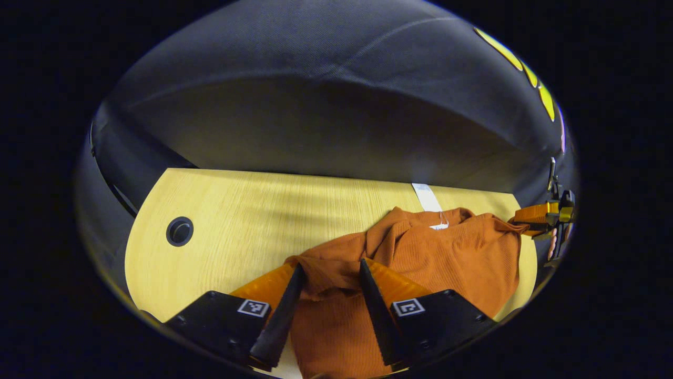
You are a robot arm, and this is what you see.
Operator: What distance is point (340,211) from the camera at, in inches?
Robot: Close to 9.3 in.
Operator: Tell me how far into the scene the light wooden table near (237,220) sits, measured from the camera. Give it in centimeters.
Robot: Somewhere near 20.0 cm.
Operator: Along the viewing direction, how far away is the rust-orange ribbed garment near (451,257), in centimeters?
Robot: It's roughly 17.7 cm from the lens.
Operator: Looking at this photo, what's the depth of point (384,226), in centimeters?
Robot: 21.7 cm or so.
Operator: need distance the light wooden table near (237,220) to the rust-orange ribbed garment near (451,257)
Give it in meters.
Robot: 0.304 m
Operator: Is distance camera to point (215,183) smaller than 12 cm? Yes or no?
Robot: no
